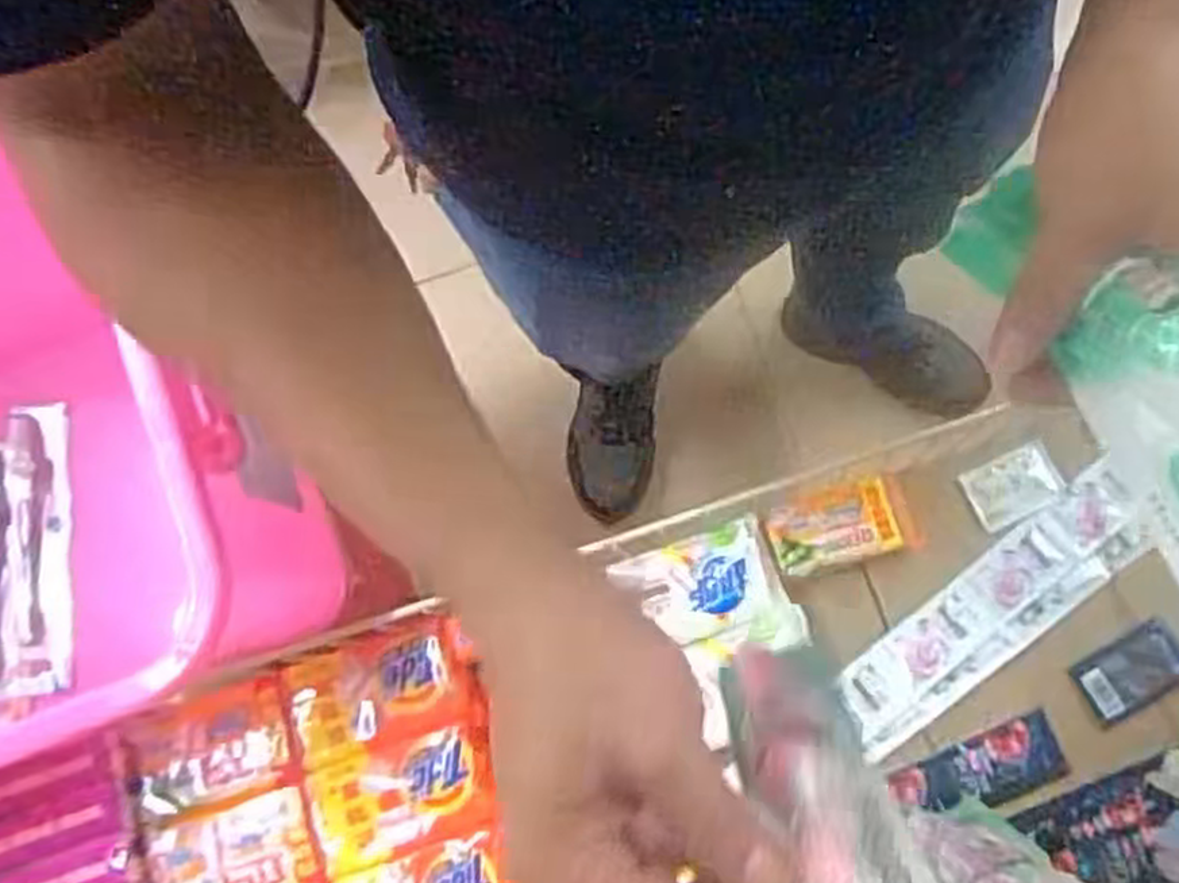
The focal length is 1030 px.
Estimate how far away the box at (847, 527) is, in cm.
72.4
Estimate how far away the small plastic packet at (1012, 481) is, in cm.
73.4
